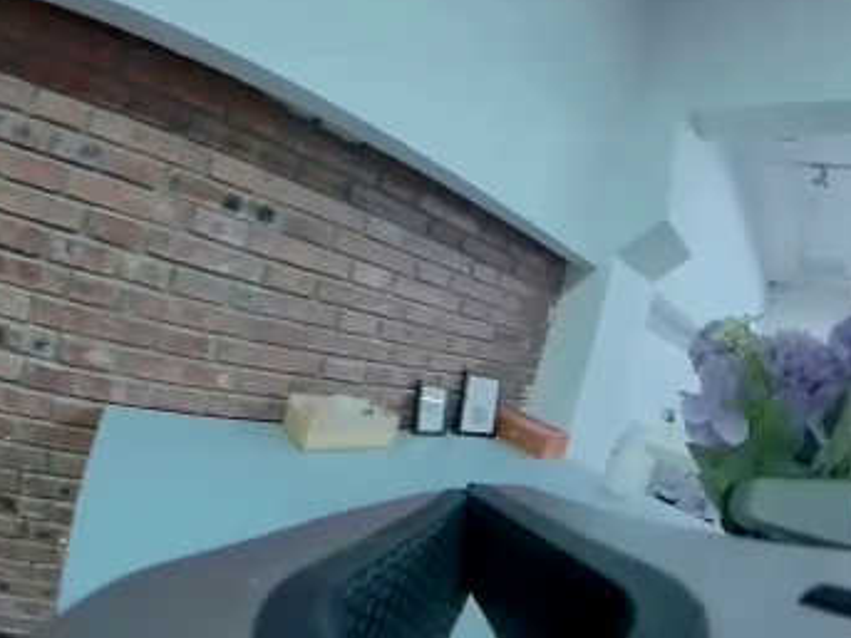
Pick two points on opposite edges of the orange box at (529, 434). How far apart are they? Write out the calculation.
Actual size ≈ 23.2 cm
Opposite edges: (499, 419), (563, 452)
Apparent size = √((563 - 499)² + (452 - 419)²) = 72 px
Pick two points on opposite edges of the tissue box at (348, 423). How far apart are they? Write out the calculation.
Actual size ≈ 25.5 cm
Opposite edges: (284, 423), (398, 423)
Apparent size = 398 - 284 = 114 px
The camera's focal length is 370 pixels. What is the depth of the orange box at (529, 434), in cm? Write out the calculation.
Depth = focal length · actual size / apparent size = 370 · 23.2 / 72 = 119.2 cm
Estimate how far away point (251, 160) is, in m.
0.680
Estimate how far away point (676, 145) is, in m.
1.209
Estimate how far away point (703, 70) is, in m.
1.264
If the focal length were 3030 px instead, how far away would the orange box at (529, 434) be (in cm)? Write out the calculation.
Depth = focal length · actual size / apparent size = 3030 · 23.2 / 72 = 976.3 cm
